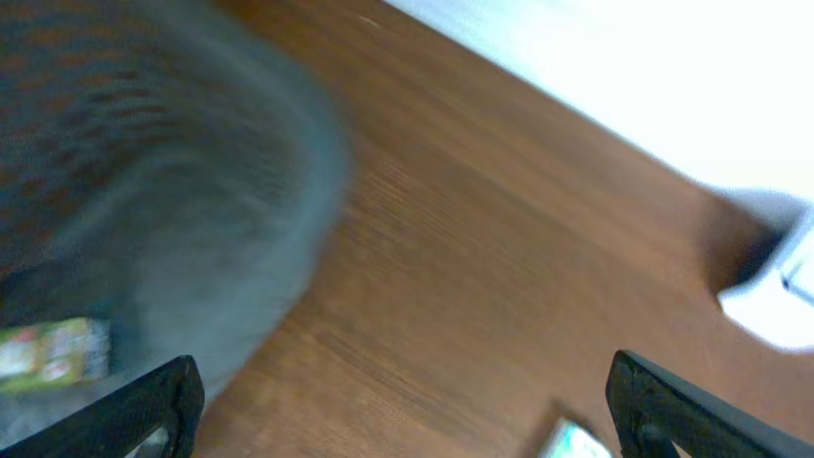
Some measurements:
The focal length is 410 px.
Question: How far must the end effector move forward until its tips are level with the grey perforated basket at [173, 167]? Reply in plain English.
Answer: Ignoring sideways offset, the grey perforated basket at [173, 167] is ahead of the fingertips along the approach axis by 35.5 cm.

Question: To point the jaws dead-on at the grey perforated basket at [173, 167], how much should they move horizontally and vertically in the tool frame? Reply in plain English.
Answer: The alignment correction needed for the grey perforated basket at [173, 167] in gripper coordinates is 25.2 cm left and 6.1 cm down.

